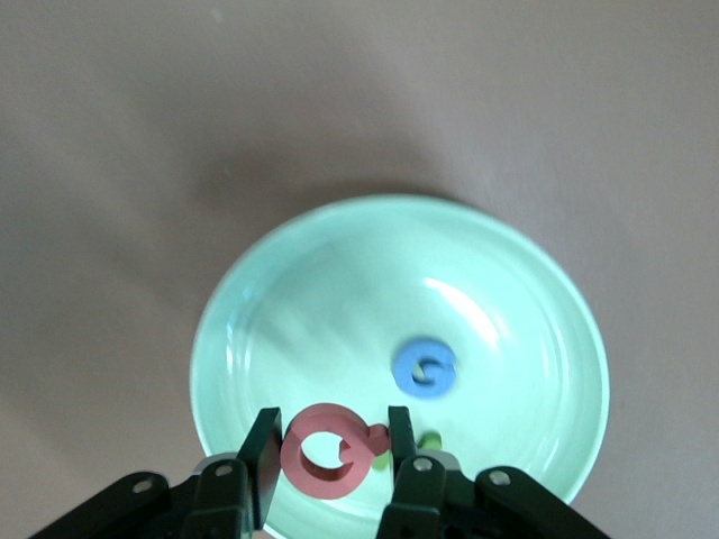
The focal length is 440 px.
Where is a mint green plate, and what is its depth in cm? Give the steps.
Position in the image: (308, 319)
Opposite edges: (205, 310), (606, 364)
Size in the image = sqrt((606 - 205)^2 + (364 - 310)^2) = 405 px
True size: about 18.2 cm
Depth = focal length * true size / size in the image = 440 * 18.2 / 405 = 19.8 cm
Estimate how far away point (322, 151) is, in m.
0.20
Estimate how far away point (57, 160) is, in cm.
21.4
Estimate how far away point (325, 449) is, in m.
0.21
